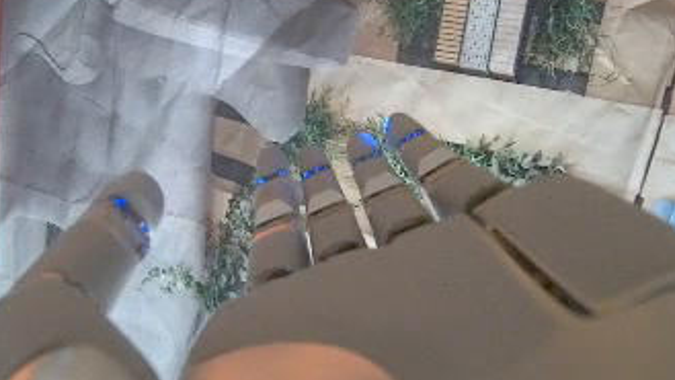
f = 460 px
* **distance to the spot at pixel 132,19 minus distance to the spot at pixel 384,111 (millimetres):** 98
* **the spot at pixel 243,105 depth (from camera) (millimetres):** 627
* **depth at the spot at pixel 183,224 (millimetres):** 707
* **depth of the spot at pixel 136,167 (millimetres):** 691
